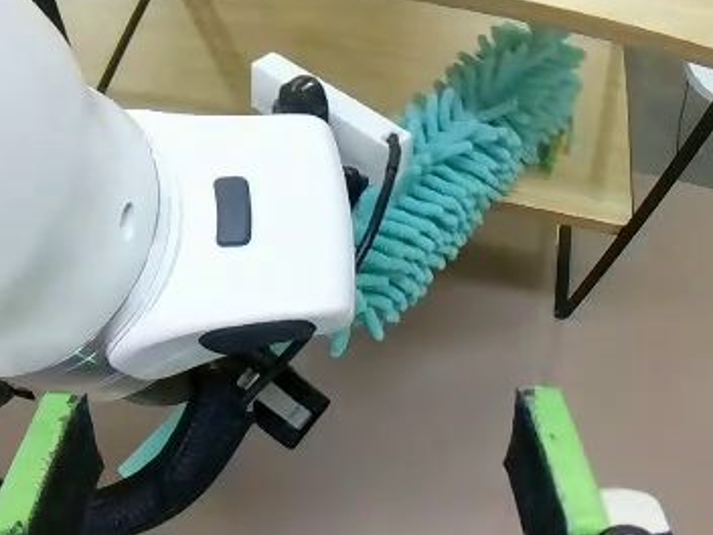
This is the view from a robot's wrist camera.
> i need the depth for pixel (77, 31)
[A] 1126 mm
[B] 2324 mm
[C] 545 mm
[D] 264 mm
[C] 545 mm
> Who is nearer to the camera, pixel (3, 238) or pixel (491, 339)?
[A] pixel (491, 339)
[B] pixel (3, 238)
[B] pixel (3, 238)
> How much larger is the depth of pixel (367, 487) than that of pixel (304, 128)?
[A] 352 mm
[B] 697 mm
[A] 352 mm
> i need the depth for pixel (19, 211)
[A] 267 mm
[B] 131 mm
[B] 131 mm
